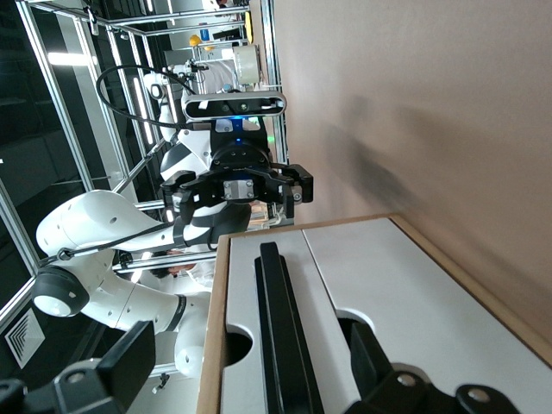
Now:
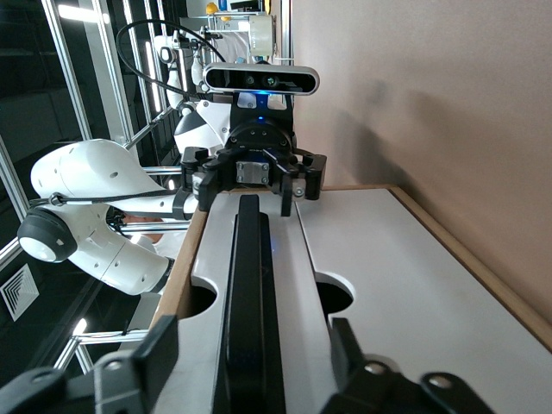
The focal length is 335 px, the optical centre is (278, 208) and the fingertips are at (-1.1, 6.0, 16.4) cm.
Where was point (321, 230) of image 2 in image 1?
[334, 267]
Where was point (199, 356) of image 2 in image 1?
[248, 400]
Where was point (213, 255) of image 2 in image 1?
[241, 301]
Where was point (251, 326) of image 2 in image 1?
[293, 370]
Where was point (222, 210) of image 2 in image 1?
[241, 255]
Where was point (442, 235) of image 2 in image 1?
[443, 261]
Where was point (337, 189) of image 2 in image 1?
[341, 222]
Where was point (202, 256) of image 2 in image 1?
[231, 303]
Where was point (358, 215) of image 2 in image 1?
[364, 247]
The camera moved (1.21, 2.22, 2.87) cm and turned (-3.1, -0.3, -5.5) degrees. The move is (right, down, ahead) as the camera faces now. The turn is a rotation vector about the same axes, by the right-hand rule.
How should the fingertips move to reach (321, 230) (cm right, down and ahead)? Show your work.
In image 1: (334, 267)
Lens distortion: small
With the camera's turn undone = (334, 267) rotated by (3.1, 0.3, 5.5) degrees = (330, 254)
Disparity in y = 254 - 230 = 24 px
Pixels from centre = 254 - 208 = 46 px
Depth = (focal length * move down - pixels from centre * move ahead) / disparity = (335 * 2.22 - 46 * 2.87) / 24 = (743.7 - 132.02) / 24 = 611.68 / 24 = 25.5 cm
Right of the camera = (x - centre x) * depth / focal length = (321 - 278) * 25.5 / 335 = 3.3 cm
Down from the camera = (y - centre y) * depth / focal length = (230 - 208) * 25.5 / 335 = 1.7 cm
Offset = (right, down, depth) - fingertips = (3.3, 1.7, 25.5) - (-1.1, 6.0, 16.4) = (4.4, -4.3, 9.1) cm
Between the fingers? no
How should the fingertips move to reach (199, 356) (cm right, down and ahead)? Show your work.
In image 1: (248, 400)
Lens distortion: small
With the camera's turn undone = (248, 400) rotated by (3.1, 0.3, 5.5) degrees = (234, 373)
Disparity in x = 234 - 199 = 35 px
Pixels from centre = 234 - 278 = -44 px
Depth = (focal length * move right - pixels from centre * move ahead) / disparity = (335 * 1.21 - (-44) * 2.87) / 35 = (405.35 - (-126.28)) / 35 = 531.63 / 35 = 15.2 cm
Right of the camera = (x - centre x) * depth / focal length = (199 - 278) * 15.2 / 335 = -3.6 cm
Down from the camera = (y - centre y) * depth / focal length = (356 - 208) * 15.2 / 335 = 6.7 cm
Offset = (right, down, depth) - fingertips = (-3.6, 6.7, 15.2) - (-1.1, 6.0, 16.4) = (-2.5, 0.7, -1.2) cm
Between the fingers? maybe
